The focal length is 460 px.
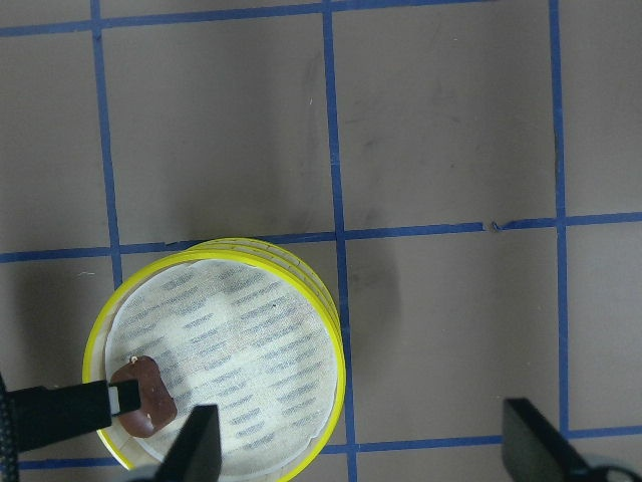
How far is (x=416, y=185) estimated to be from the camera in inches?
19.67

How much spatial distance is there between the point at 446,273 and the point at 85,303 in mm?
400

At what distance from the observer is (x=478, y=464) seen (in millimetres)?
524

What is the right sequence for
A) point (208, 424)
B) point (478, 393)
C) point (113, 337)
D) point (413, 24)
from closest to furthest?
point (208, 424) → point (113, 337) → point (413, 24) → point (478, 393)

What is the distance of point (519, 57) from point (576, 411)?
0.394 m

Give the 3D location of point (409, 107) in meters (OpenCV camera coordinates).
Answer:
(0.088, -0.138, 0.493)

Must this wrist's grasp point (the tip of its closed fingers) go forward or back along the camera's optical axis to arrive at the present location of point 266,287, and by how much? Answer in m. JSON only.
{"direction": "forward", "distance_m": 0.262}

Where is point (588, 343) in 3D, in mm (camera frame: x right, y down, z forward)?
(290, 118, 512)

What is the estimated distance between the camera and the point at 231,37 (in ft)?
1.603

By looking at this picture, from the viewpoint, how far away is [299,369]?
1.403ft

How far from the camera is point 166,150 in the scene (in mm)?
499

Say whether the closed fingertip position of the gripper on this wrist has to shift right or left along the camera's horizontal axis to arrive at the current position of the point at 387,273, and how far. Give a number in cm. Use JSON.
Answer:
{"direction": "right", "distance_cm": 5.6}

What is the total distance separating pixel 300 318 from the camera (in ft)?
1.385

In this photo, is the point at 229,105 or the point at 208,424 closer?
the point at 208,424

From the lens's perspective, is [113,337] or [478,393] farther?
[478,393]

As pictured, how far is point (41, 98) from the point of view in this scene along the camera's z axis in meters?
0.495

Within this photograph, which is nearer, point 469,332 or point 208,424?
point 208,424

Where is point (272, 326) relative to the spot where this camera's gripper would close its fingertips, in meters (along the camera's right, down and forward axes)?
(-0.061, 0.022, 0.266)

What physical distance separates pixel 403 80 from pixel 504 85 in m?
0.106

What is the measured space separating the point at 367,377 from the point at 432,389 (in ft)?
0.243

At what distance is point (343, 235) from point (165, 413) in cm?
24.4

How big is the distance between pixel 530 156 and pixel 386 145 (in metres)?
0.154

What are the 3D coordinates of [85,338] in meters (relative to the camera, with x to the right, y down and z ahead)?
(-0.269, 0.113, 0.516)

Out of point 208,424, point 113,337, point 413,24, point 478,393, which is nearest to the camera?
point 208,424

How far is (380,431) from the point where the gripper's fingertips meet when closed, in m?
0.398

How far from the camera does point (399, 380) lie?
0.517 metres

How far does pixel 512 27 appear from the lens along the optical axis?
486 millimetres
